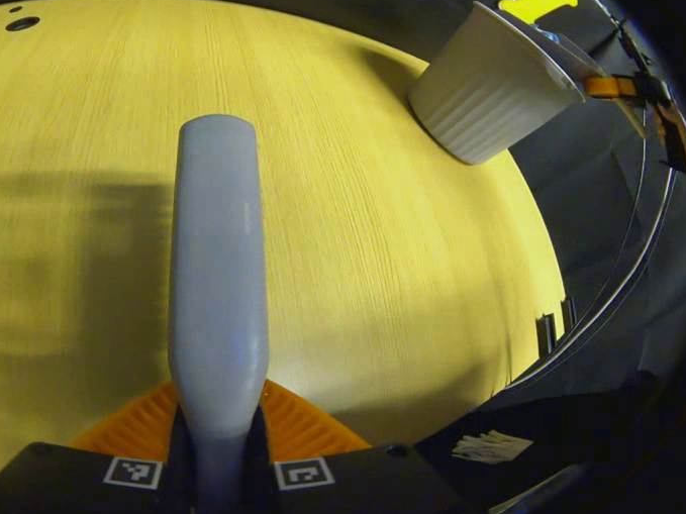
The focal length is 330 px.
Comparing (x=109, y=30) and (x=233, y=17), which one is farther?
(x=233, y=17)

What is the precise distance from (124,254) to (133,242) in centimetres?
1.1

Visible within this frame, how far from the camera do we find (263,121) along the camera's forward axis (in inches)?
10.31

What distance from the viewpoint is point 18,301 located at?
11.0 centimetres

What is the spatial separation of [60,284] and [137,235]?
61 mm

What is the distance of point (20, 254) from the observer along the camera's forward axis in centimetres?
11.7

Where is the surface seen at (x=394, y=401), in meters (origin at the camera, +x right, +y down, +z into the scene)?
(0.051, 0.127, 0.235)

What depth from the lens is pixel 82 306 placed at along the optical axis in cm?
13.5

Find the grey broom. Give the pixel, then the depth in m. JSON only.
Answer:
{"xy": [219, 268], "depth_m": 0.099}

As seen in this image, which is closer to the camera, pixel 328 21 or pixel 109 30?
pixel 109 30

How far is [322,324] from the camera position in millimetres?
221

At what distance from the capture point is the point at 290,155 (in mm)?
263

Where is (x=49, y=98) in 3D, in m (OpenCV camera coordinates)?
(-0.225, -0.151, 0.150)

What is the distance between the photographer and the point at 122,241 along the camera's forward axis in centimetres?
16.1

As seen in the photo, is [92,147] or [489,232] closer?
[92,147]

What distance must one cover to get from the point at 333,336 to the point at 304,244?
0.256ft

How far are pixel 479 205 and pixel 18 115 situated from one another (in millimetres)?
531

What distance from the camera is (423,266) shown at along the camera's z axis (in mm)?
305
